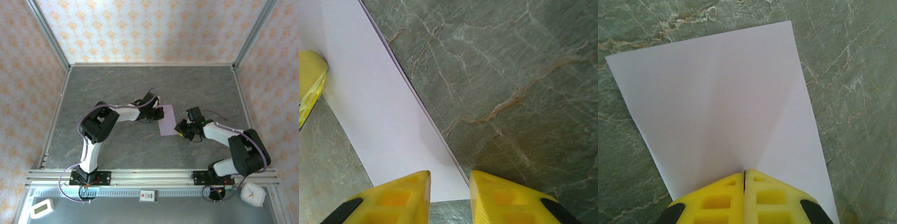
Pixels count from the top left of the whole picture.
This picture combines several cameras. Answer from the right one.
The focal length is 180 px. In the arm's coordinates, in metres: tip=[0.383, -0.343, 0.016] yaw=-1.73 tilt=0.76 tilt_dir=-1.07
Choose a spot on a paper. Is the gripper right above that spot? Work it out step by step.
Paper: pixel (719, 98)
Where the gripper would land: (745, 179)
Offset right in the picture ~ -0.015 m
Offset up in the picture ~ 0.041 m
Picture right, in the arm's axes = (cos(yaw), sin(yaw)) = (cos(-1.73), sin(-1.73)) = (-0.159, -0.987)
Picture up, in the arm's axes = (-sin(yaw), cos(yaw)) = (0.987, -0.159)
Move = offset right * picture right + offset up * picture up = -0.015 * (-0.159, -0.987) + 0.041 * (0.987, -0.159) = (0.043, 0.008) m
Target = tip + move = (0.383, -0.343) + (0.043, 0.008) = (0.426, -0.335) m
Length of the move = sqrt(0.043**2 + 0.008**2) = 0.044 m
Lined up (within 0.02 m)? 0.044 >= 0.02, so no
